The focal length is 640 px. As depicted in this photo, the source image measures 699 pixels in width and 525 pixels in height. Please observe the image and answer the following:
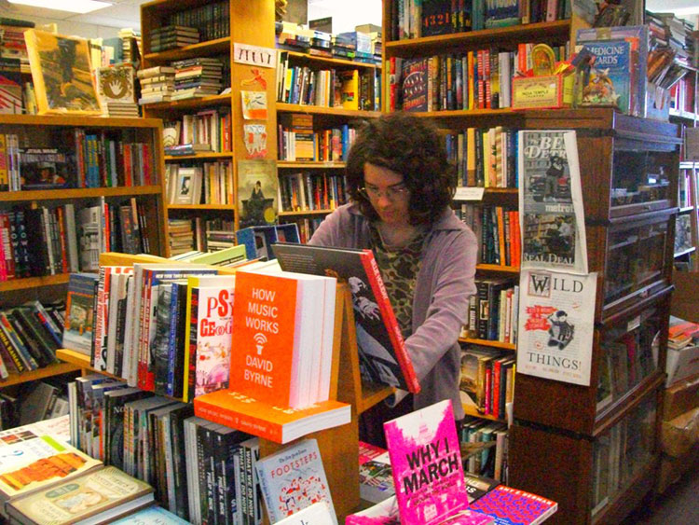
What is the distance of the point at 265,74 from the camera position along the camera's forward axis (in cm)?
407

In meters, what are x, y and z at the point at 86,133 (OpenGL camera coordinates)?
(-1.17, 0.57, -2.87)

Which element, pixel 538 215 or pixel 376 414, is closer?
pixel 376 414

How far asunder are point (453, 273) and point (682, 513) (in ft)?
6.97

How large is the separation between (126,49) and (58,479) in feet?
15.4

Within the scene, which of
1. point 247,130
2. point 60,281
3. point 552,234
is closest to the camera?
point 552,234

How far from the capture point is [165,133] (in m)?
4.54

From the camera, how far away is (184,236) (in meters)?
4.47

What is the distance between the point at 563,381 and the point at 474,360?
34.5 inches

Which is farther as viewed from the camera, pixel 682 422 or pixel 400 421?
pixel 682 422

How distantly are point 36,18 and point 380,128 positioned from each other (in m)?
8.20

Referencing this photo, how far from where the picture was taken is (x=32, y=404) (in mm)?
2686

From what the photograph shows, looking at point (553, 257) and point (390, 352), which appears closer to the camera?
point (390, 352)

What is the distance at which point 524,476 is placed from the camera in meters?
2.43

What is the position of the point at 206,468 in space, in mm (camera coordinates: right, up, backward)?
(-284, -409, -1278)

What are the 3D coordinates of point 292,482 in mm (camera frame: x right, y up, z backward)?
(-104, -400, -1170)

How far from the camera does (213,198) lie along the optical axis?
14.1 ft

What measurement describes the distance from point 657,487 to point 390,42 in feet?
8.29

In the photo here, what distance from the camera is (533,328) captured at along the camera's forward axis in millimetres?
2338

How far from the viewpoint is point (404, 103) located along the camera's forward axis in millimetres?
3377

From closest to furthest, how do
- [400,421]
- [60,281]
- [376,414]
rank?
[400,421]
[376,414]
[60,281]

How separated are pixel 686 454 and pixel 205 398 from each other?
2856mm

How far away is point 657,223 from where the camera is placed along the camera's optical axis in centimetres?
269
